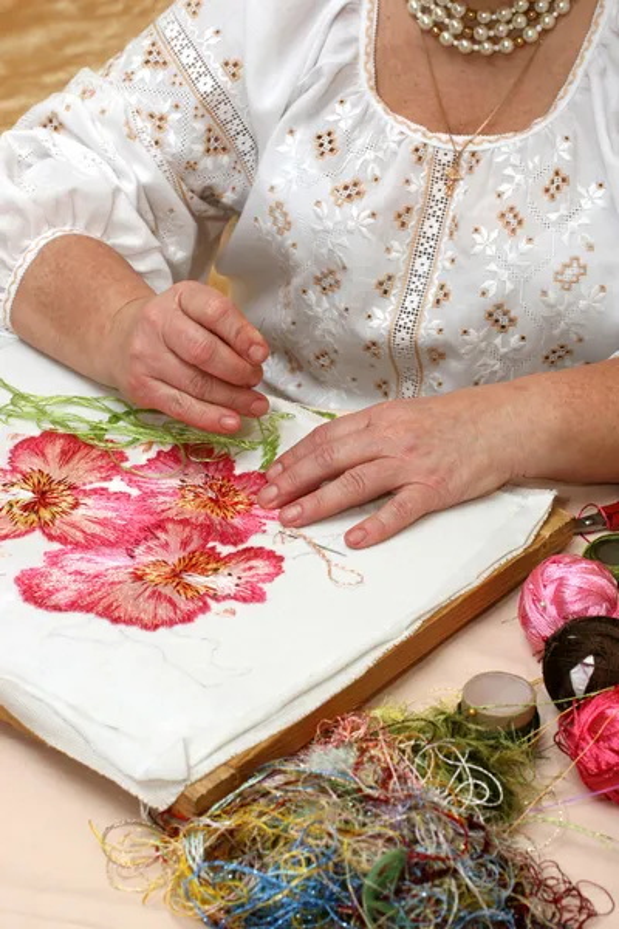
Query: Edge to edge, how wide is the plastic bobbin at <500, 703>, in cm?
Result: I'd put it at 5 centimetres.
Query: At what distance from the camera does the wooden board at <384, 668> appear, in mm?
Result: I'd say 1072 millimetres.
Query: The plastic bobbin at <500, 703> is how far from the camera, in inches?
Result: It's roughly 40 inches from the lens.
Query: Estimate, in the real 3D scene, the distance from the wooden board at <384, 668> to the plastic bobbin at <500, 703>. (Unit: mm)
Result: About 79 millimetres, straight-line.
